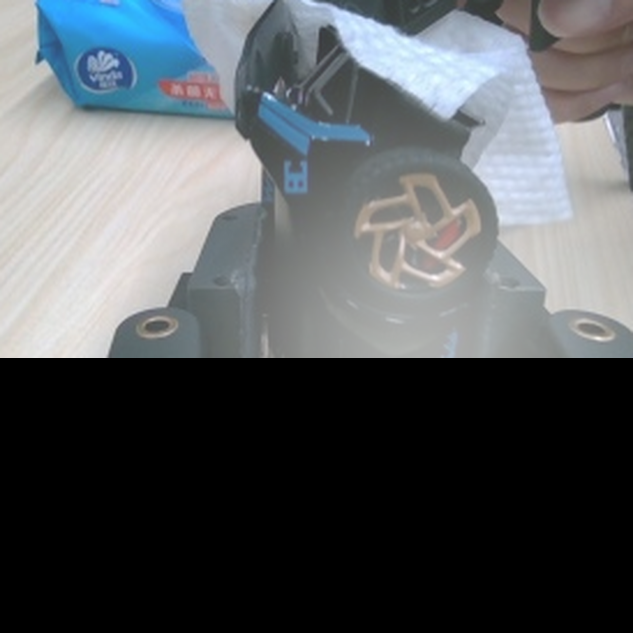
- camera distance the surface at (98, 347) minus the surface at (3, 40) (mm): -183
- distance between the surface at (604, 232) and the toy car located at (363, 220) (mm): 260
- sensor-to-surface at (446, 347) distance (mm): 79
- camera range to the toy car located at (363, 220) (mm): 71
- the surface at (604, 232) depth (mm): 280
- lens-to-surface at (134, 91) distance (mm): 298
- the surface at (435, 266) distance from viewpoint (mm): 74
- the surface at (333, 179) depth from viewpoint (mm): 74
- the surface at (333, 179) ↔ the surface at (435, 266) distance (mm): 20
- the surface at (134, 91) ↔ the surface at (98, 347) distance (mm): 160
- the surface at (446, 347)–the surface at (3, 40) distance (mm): 418
